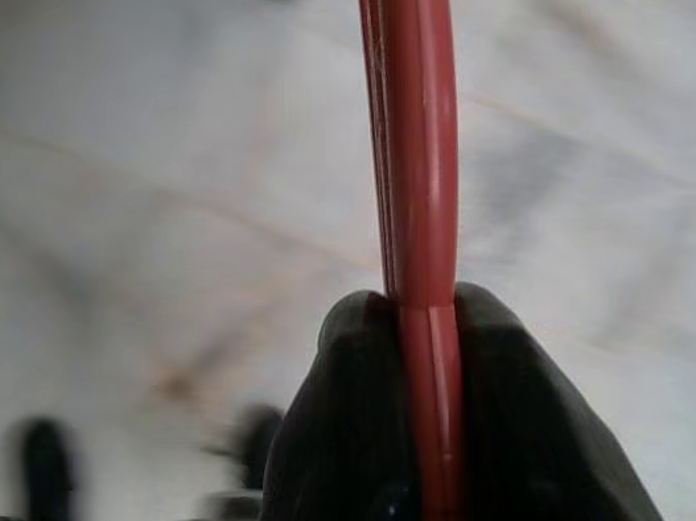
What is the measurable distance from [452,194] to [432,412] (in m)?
0.028

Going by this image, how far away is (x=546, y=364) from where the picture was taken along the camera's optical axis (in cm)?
6.7

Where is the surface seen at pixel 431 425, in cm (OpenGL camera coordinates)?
(1.0, -2.0, -6.5)

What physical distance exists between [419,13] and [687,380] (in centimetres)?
85.2

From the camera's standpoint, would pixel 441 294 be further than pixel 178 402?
No

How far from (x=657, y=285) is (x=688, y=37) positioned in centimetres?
36.9

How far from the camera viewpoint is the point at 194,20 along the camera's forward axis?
757 millimetres

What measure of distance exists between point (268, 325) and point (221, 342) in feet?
0.194

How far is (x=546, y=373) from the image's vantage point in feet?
0.214

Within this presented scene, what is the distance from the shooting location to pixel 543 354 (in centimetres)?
7.0

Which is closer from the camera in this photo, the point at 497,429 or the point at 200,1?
the point at 497,429

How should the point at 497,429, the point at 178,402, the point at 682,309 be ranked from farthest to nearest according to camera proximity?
the point at 682,309 → the point at 178,402 → the point at 497,429

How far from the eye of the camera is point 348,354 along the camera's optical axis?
0.068m

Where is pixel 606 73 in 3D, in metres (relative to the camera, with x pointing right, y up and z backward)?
(0.370, 0.268, -0.775)

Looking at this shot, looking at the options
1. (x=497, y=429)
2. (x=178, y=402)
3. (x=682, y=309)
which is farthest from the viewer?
(x=682, y=309)

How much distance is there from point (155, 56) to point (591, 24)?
627 millimetres

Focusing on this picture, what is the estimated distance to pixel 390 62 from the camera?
0.225ft

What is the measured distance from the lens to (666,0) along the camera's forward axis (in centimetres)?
79.5

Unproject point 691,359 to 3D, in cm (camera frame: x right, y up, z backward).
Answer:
(48.2, -14.0, -75.3)

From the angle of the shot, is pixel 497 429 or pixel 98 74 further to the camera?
pixel 98 74

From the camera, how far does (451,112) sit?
69 millimetres

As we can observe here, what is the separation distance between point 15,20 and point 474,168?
2.323 ft

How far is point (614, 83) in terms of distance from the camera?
77.5 cm
